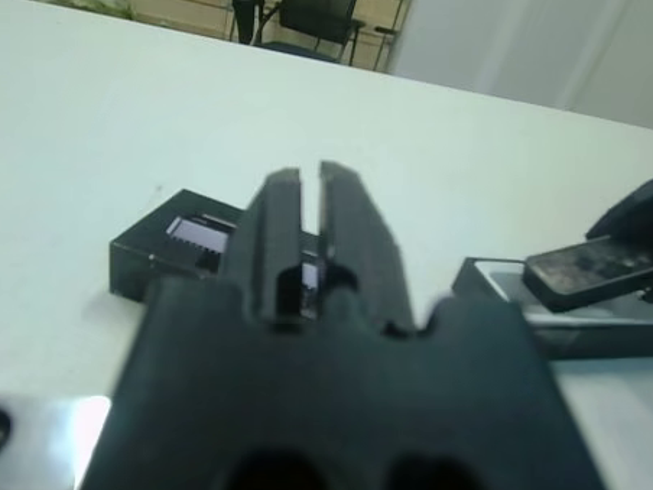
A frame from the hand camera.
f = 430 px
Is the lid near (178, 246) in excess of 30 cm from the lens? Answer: no
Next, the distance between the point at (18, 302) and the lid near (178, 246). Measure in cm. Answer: 6.3
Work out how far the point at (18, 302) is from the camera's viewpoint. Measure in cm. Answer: 16.2
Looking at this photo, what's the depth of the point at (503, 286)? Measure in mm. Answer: 208
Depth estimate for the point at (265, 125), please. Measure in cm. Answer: 37.3
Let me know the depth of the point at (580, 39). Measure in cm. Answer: 251.8
